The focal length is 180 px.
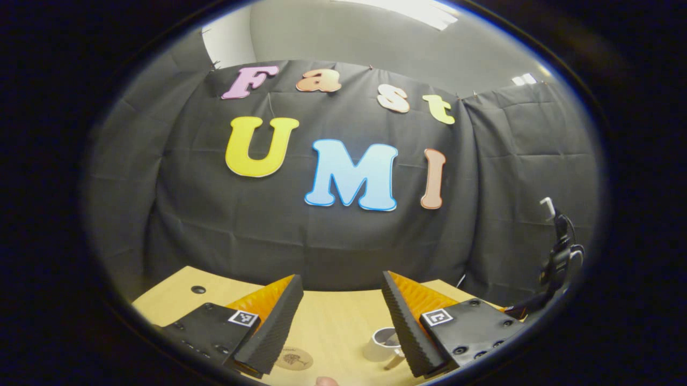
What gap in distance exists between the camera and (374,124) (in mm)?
838

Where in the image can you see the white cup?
(382, 344)

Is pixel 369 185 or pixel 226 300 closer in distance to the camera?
pixel 226 300

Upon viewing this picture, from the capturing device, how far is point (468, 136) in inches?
37.03

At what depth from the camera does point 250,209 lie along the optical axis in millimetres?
670

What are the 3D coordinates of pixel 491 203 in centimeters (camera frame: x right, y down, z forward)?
(92.4, 4.5, 77.6)

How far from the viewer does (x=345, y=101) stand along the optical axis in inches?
32.30

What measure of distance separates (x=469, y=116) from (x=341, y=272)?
1.607 metres

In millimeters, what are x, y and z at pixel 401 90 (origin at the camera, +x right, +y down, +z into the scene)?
(395, -834, 910)

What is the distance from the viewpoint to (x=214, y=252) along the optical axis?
1.986ft

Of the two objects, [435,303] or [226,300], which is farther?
[226,300]

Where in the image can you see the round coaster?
[294, 358]

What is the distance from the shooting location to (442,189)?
877 mm

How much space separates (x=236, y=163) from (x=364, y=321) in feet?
2.865

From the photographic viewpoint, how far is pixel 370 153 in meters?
0.798

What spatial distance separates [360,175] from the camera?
0.781 meters

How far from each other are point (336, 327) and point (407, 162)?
0.873 m

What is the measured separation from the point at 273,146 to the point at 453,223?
1.087 meters

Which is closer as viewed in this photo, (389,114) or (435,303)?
(435,303)
